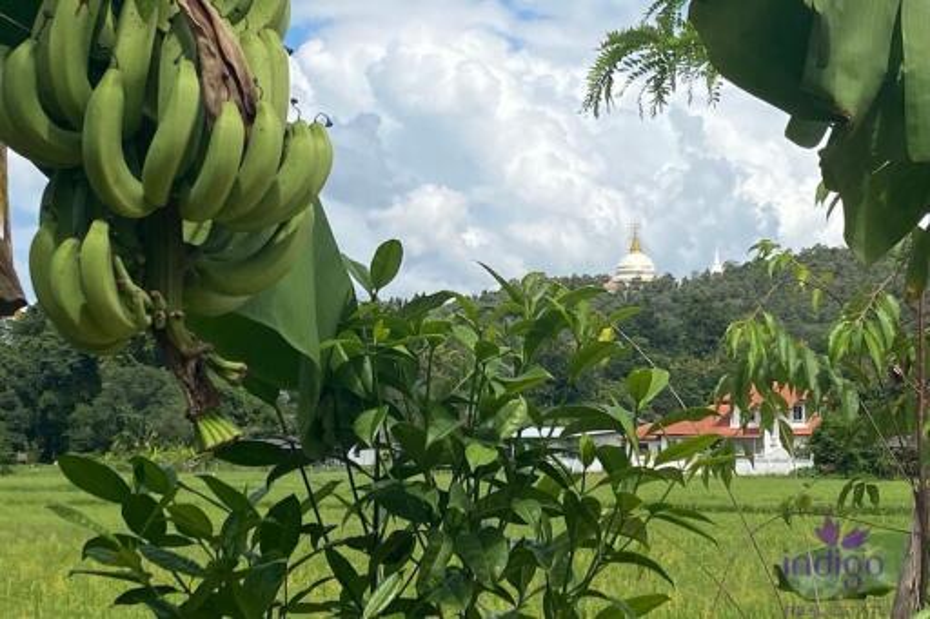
Query: Determine the distance from the banana bunch located at (84, 273) to the green banana located at (111, 149). Answer in m. Leave out the unit.
Result: 0.13
Query: What's the z-distance of the banana bunch located at (84, 273) from the camera? Answer in m. Leave out the unit.
Result: 1.99
Query: Range to the banana leaf located at (287, 318)? Answer in m. Leave out the unit.
Result: 2.42
Query: What is the Euclidean distance between the banana leaf located at (287, 318) and the spot at (235, 258)? Answer in m. Leave out the unit.
Result: 0.25
